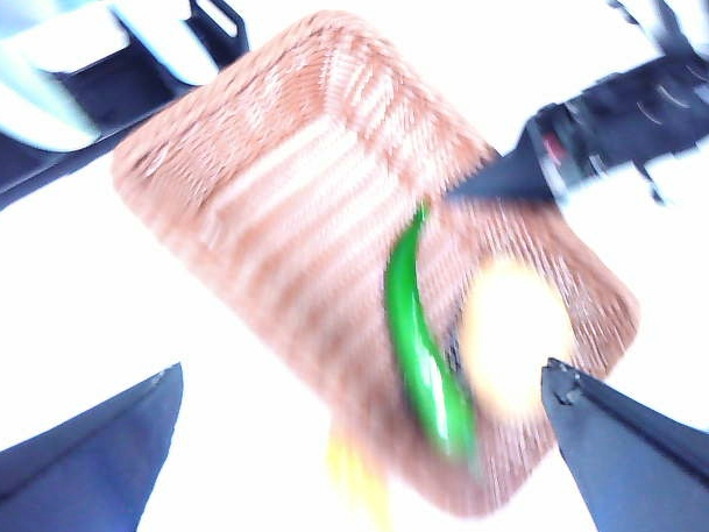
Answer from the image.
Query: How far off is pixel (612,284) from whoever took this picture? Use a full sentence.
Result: The camera's distance to pixel (612,284) comes out to 36.6 cm.
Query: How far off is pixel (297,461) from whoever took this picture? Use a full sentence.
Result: The camera's distance to pixel (297,461) comes out to 39.1 cm.
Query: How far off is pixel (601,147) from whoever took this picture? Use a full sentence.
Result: The camera's distance to pixel (601,147) comes out to 23.4 cm.
